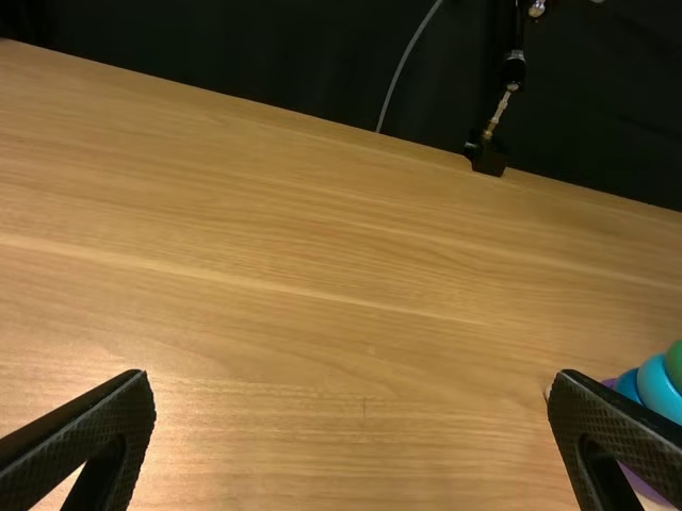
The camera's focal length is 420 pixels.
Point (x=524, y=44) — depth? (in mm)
625 mm

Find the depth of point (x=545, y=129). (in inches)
27.7 in

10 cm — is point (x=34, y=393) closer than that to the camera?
Nope

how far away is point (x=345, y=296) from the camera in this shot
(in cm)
32.3 cm

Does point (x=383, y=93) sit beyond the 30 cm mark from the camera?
Yep

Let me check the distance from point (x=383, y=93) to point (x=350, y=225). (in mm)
326 mm

